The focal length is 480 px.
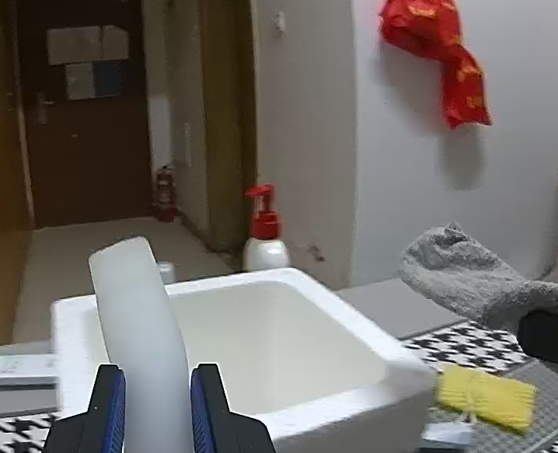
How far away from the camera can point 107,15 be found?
342.7 centimetres

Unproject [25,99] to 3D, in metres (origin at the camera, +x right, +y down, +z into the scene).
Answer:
(-1.948, -1.051, 3.306)

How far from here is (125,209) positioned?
3.883 meters

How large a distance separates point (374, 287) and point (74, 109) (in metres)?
3.440

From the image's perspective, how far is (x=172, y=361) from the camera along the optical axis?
0.405 ft

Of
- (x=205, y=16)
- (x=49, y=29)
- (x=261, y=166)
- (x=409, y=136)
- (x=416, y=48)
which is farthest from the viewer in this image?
(x=49, y=29)

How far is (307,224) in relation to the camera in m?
1.942

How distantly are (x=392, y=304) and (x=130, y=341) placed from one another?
1.960 feet

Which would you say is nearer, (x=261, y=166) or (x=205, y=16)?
(x=261, y=166)

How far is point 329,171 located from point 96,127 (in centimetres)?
256.0

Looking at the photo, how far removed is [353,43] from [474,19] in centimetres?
61.9

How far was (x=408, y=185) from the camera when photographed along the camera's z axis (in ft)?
5.524

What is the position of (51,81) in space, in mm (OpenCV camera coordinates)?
(-1743, -1193, 3369)

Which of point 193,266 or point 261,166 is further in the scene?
point 193,266

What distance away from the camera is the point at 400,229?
5.635 ft

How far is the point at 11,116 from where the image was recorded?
2.778 meters

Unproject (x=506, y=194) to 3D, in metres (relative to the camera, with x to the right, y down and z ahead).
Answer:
(1.019, -0.148, 1.951)

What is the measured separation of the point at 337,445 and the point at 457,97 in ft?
5.360

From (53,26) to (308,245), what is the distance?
2.826 m

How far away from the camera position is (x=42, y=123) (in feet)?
11.203

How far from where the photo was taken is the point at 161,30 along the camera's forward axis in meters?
3.643

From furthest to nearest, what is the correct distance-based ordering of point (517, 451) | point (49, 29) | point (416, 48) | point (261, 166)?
point (49, 29) > point (261, 166) > point (416, 48) > point (517, 451)

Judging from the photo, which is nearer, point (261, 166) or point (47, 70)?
point (261, 166)
